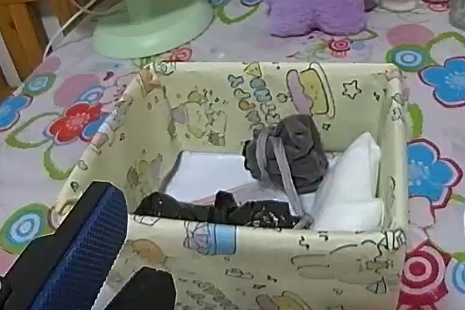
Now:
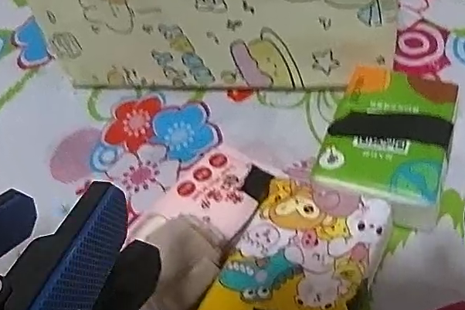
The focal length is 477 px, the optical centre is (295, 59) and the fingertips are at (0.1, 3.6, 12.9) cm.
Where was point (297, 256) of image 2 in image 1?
out of view
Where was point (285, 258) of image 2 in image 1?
out of view
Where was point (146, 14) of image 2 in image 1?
[182, 273]
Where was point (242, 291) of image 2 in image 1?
out of view
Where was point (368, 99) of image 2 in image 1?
out of view
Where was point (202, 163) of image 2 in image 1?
out of view
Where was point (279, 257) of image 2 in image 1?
out of view
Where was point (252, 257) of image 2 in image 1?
out of view
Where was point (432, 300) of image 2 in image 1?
out of view
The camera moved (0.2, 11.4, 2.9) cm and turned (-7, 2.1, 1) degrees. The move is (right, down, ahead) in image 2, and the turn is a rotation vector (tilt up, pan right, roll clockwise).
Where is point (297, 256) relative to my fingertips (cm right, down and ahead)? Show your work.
Same point in image 1: out of view, so can't triangulate
Depth ~ 15.8 cm
Right of the camera ~ 0.1 cm
Down from the camera ~ 6.9 cm
Offset = (right, down, depth) - fingertips = (0.1, 6.9, 15.8) - (0.1, 3.6, 12.9) = (0.0, 3.3, 2.9) cm
Between the fingers? no
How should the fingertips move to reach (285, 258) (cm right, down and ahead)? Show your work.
Same point in image 1: out of view, so can't triangulate
Depth ~ 15.7 cm
Right of the camera ~ -0.3 cm
Down from the camera ~ 7.0 cm
Offset = (right, down, depth) - fingertips = (-0.3, 7.0, 15.7) - (0.1, 3.6, 12.9) = (-0.4, 3.4, 2.8) cm
Between the fingers? no
